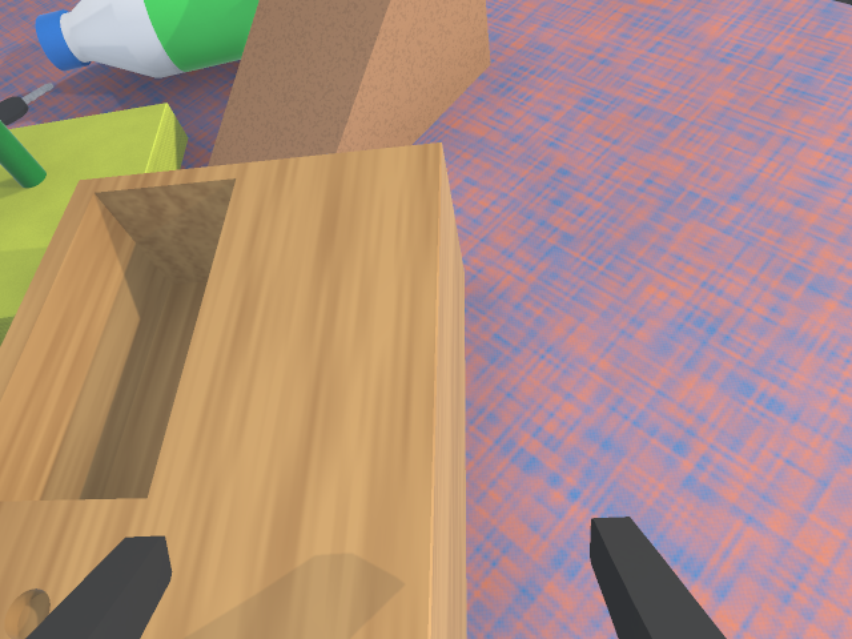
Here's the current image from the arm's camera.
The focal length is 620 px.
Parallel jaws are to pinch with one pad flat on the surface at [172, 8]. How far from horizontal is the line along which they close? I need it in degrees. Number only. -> 31
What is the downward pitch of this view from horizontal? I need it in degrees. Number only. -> 55
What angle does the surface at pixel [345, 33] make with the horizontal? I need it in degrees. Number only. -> 38
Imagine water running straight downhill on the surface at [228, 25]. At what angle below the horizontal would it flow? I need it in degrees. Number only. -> 86
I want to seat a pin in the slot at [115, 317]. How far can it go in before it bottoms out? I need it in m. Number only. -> 0.053
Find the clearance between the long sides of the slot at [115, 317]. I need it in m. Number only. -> 0.051
